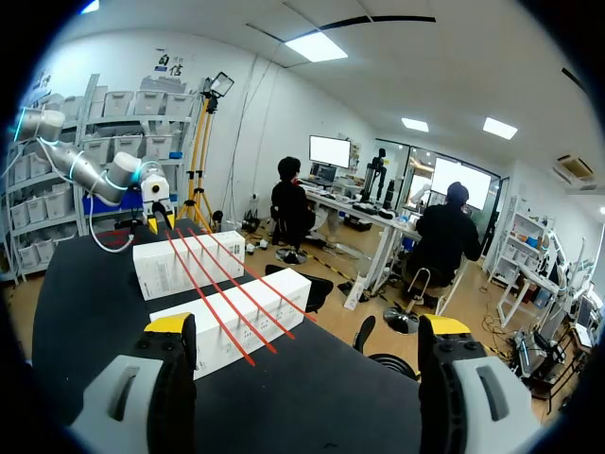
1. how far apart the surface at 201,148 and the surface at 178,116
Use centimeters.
83.3 centimeters
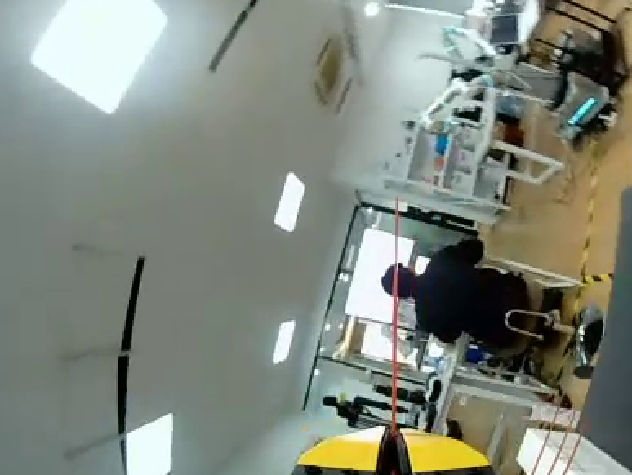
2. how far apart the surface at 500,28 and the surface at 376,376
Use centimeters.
556.0 centimeters
